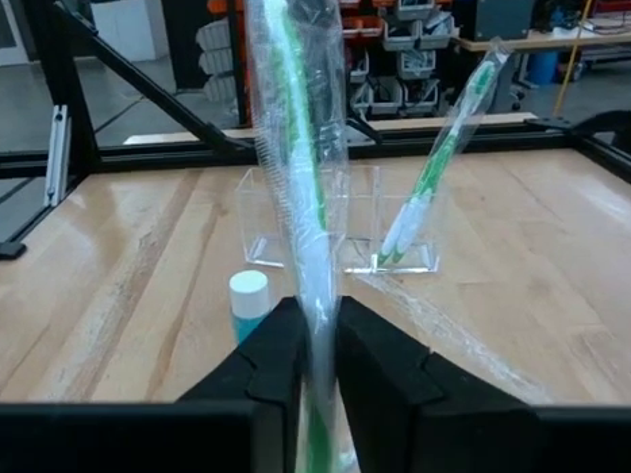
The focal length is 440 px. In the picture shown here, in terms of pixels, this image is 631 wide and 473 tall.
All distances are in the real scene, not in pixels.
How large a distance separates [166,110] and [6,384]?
16.43 inches

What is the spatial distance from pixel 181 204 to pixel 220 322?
236 millimetres

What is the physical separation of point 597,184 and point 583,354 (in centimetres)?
31.2

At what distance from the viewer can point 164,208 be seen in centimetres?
52.7

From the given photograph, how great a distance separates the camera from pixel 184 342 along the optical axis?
32.9 centimetres

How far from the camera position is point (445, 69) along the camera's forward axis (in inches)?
86.56

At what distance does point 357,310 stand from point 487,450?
0.174ft

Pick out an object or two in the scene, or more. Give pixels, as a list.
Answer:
- shaft (299, 154)
- small clear cup (341, 225)

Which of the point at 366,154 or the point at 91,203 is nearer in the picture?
the point at 91,203

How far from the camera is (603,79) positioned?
397.2 centimetres

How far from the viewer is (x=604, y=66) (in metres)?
4.318

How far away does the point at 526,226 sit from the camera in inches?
18.52

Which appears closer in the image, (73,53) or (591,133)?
(73,53)

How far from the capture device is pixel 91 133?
2.017ft

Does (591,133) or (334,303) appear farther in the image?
(591,133)

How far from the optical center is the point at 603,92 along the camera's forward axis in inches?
144.08

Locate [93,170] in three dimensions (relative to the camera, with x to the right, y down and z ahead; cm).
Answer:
(-33.7, -10.0, 63.5)

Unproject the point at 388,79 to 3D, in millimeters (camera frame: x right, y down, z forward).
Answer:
(350, -771, 2191)
